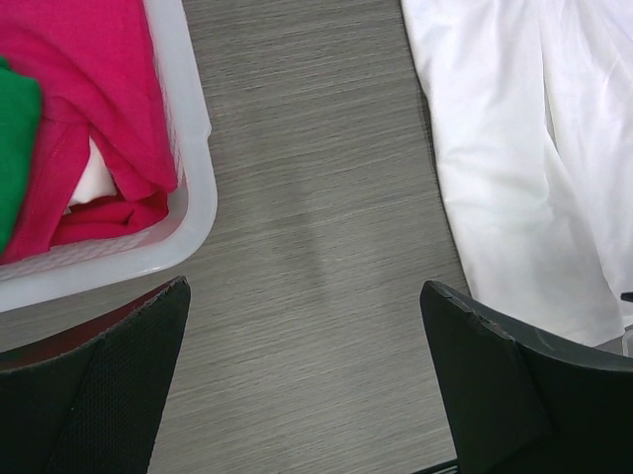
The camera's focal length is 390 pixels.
Q1. If air were blown at the white basket seen at (x=73, y=269) from the photo's middle outward, which way would the white basket seen at (x=73, y=269) be pushed, right or left?
A1. left

Q2. Suppose a half-photo thumbnail must exclude the part of the cloth seen at (x=526, y=79). Which half, left or right, should it show?
A2. left

